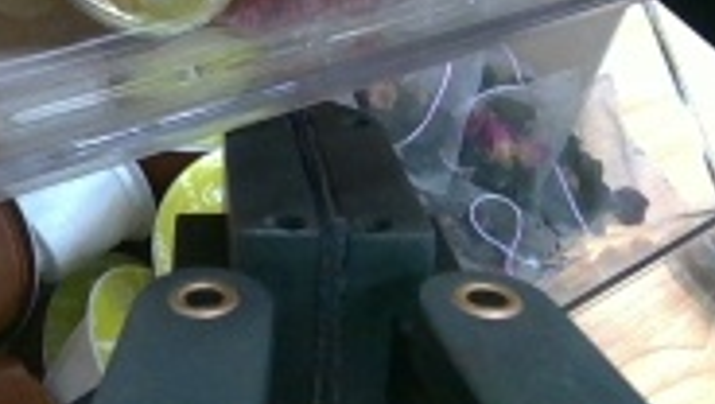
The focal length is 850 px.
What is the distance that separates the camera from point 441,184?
0.276 meters

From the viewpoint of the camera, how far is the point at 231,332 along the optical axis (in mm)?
72

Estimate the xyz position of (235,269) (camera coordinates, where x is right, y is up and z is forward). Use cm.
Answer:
(-1.3, -0.7, 8.8)

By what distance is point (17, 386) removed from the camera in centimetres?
16.4

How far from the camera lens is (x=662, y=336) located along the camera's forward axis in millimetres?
355

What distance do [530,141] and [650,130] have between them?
43 millimetres

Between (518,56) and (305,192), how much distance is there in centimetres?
21.3

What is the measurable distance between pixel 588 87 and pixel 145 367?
255 mm

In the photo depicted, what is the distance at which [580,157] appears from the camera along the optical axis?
29.2cm

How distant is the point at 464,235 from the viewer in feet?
0.882

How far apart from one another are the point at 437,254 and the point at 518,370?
0.081 feet

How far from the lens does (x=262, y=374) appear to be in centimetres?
6.7

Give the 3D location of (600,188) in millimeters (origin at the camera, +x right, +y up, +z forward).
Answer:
(78, 5, 291)

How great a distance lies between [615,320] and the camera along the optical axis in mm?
351

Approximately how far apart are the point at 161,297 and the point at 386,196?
0.099ft

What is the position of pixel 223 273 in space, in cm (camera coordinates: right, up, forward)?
(-1.3, -0.7, 8.1)

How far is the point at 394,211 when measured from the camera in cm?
9.3

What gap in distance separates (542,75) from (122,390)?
25.2 cm
